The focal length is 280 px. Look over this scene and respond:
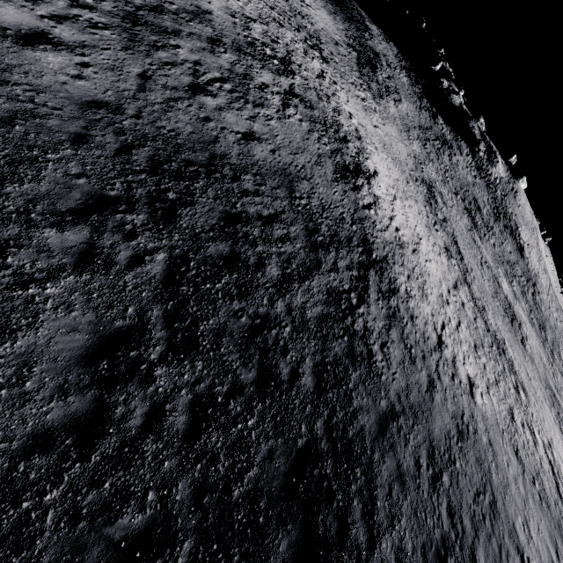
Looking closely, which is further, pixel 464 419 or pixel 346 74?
pixel 346 74

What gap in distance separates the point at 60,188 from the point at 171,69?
27.6ft

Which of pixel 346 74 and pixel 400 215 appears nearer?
pixel 400 215

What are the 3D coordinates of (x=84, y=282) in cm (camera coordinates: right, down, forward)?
(-491, 3, 699)

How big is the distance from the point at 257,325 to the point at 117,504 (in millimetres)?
5270

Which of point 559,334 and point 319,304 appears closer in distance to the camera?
point 319,304

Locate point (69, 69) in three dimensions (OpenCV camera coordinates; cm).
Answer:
(-712, -715, 947)

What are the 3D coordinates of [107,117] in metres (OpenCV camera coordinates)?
(-5.88, -5.55, 9.53)

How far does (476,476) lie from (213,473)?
11918 mm

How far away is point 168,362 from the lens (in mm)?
7180

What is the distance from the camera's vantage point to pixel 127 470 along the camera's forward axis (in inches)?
229

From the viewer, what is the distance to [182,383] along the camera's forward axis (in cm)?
713

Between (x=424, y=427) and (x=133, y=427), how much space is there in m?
10.8

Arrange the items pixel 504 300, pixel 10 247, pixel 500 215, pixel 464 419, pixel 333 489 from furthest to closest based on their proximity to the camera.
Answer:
1. pixel 500 215
2. pixel 504 300
3. pixel 464 419
4. pixel 333 489
5. pixel 10 247

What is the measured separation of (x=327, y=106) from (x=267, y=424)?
946 inches

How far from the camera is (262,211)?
11.8m

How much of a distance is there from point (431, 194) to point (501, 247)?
1026 inches

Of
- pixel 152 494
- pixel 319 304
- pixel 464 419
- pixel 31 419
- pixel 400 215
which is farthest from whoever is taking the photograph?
pixel 400 215

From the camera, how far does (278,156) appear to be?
1442cm

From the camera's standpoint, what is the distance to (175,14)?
47.0ft

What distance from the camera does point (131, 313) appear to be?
23.8ft

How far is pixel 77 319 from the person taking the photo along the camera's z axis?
21.6 ft

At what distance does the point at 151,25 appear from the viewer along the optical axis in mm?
12883
